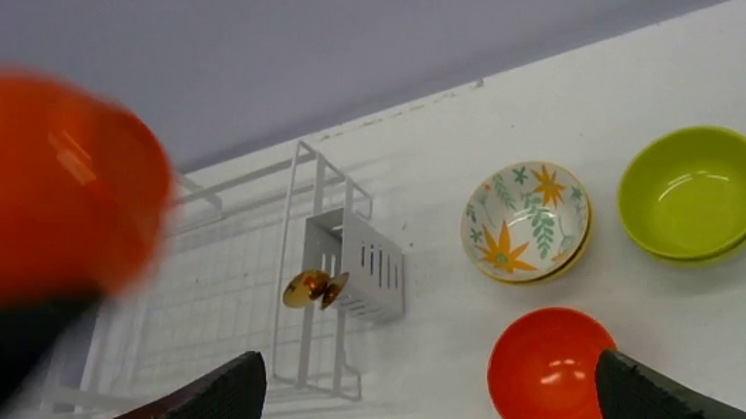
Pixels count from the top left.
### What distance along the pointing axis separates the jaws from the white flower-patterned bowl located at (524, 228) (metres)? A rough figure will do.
0.31 metres.

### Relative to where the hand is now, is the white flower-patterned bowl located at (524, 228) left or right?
Right.

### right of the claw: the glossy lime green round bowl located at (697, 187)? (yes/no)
Yes.

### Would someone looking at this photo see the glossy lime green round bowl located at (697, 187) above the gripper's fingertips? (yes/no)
Yes.

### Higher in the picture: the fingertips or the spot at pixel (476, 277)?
The spot at pixel (476, 277).

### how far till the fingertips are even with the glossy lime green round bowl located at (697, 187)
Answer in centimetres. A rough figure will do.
29 centimetres.

